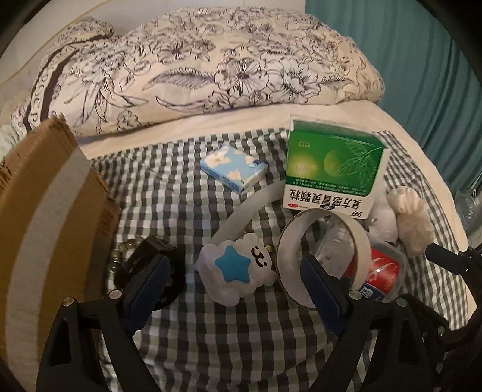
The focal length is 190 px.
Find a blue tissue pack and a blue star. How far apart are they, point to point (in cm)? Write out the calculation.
Blue tissue pack: pixel (233, 169), depth ≈ 22.4 cm
Blue star: pixel (238, 271), depth ≈ 12.9 cm
Offset in the image plane ≈ 9.3 cm
Depth offset = 22.4 − 12.9 = 9.5 cm
Distance = √(offset in the image plane² + depth offset²) = √(9.3² + 9.5²) = 13.3 cm
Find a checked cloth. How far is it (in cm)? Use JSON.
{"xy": [211, 332], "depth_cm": 13.7}
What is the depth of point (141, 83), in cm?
25.7
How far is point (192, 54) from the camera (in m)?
0.262
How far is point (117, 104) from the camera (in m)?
0.266
